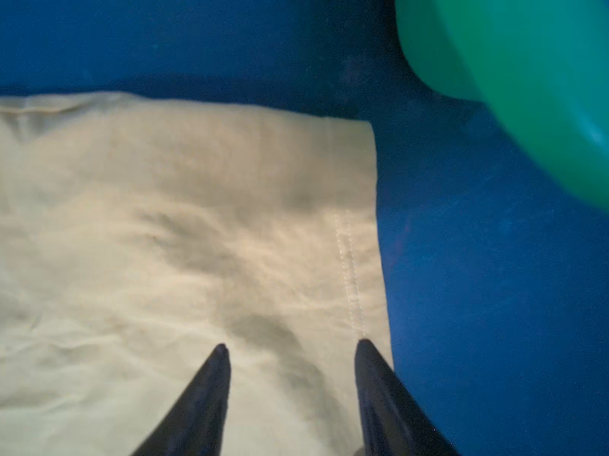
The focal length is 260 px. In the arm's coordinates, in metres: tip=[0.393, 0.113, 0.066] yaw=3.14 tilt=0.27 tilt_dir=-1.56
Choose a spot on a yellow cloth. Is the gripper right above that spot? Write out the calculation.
Yellow cloth: at (135, 231)
Spot straight below the gripper: (283, 295)
Gap right in the picture ≈ -0.072 m
Gap up in the picture ≈ 0.036 m
Picture right, in the arm's axes = (cos(yaw), sin(yaw)) = (cos(3.14), sin(3.14)) = (-1.000, 0.002)
Picture up, in the arm's axes = (-sin(yaw), cos(yaw)) = (-0.002, -1.000)
Move = gap right × picture right + gap up × picture up = -0.072 × (-1.000, 0.002) + 0.036 × (-0.002, -1.000) = (0.072, -0.036) m
Goal = tip + move = (0.393, 0.113) + (0.072, -0.036) = (0.465, 0.077) m
Length of the move = √(0.072² + (-0.036)²) = 0.080 m
Lined up (within 0.02 m)? 0.080 ≥ 0.02, so no
